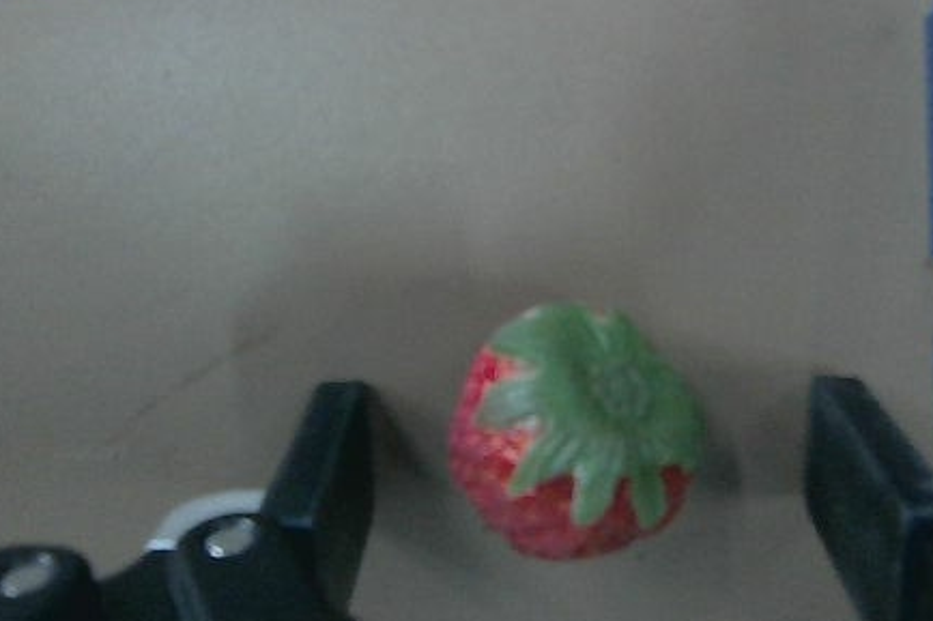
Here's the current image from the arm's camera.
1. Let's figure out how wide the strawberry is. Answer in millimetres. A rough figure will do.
The strawberry is approximately 31 mm in width.
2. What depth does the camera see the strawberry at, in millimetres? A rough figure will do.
The photo places the strawberry at a depth of 125 mm.
